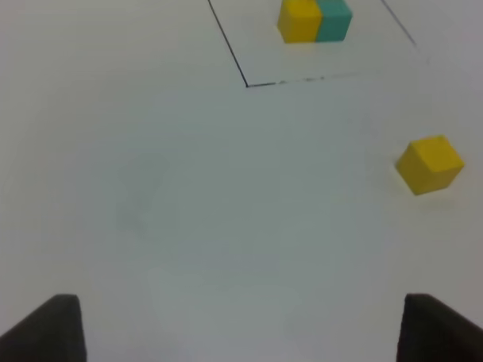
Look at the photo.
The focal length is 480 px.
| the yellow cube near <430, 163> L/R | right |
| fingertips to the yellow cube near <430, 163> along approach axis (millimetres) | 311 |
